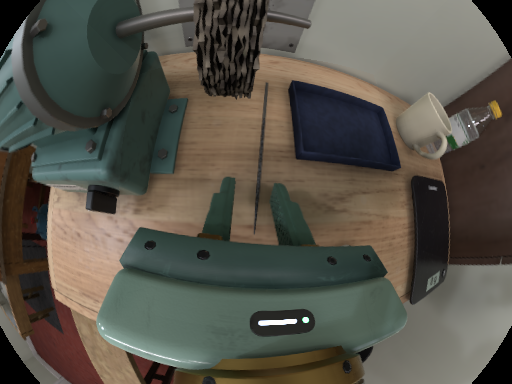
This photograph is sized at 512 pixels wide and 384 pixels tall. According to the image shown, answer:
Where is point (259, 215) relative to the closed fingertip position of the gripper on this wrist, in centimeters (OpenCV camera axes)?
(0.6, 2.5, 2.0)

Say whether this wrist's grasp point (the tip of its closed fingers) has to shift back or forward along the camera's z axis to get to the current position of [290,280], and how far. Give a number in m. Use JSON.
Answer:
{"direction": "back", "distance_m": 0.100}

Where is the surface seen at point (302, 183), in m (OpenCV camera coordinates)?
(0.051, -0.009, 0.185)

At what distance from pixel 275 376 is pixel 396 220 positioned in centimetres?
26.9

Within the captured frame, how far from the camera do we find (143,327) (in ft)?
0.093

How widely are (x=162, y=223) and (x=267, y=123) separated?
0.161m

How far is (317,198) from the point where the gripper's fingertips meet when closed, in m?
0.078

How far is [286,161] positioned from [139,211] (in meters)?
0.170

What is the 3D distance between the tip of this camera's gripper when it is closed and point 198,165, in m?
0.067

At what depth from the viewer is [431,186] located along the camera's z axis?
0.669 ft

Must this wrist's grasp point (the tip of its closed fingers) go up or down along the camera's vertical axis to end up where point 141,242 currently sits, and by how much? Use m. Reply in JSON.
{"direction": "down", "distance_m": 0.021}

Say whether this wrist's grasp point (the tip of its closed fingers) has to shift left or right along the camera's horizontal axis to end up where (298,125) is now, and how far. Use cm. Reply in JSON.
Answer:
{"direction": "right", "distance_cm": 4.9}

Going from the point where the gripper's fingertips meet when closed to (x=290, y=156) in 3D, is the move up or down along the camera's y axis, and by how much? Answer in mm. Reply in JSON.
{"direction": "up", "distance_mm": 38}

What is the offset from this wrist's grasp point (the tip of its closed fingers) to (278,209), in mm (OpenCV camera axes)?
(19, 14, -28)

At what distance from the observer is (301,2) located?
0.124 meters

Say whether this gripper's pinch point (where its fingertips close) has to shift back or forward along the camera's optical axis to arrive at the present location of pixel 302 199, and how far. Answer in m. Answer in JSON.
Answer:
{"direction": "forward", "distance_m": 0.029}

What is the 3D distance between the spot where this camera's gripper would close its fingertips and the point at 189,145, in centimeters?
9.0

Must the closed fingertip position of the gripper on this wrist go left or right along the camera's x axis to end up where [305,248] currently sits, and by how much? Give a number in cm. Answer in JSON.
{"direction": "right", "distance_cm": 2.3}

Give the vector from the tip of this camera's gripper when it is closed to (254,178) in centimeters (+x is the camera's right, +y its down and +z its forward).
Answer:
(0.1, -1.2, 2.7)

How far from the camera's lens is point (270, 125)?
0.639 ft
